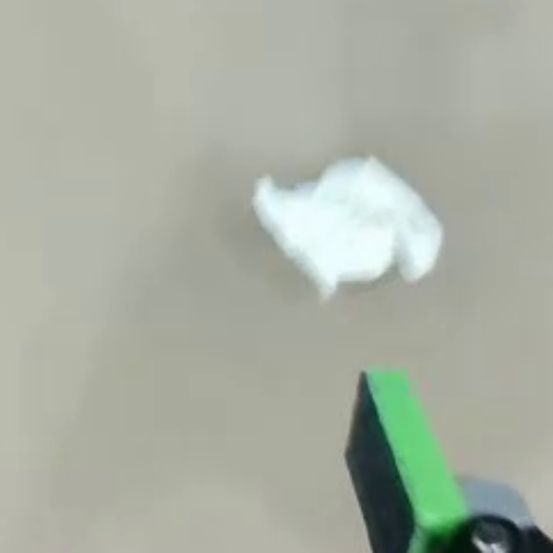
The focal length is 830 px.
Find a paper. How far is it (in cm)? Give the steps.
Location: (350, 225)
Edge pixels: (275, 241), (429, 210)
Span in the image = √((429 − 275)² + (241 − 210)²) = 157 px
Actual span ≈ 7.8 cm
Distance from the camera = focal length × actual span ÷ span in the image = 830 × 7.8 ÷ 157 = 41.2 cm
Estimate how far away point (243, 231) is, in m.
0.428
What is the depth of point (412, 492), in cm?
10.4
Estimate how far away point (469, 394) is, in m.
0.410
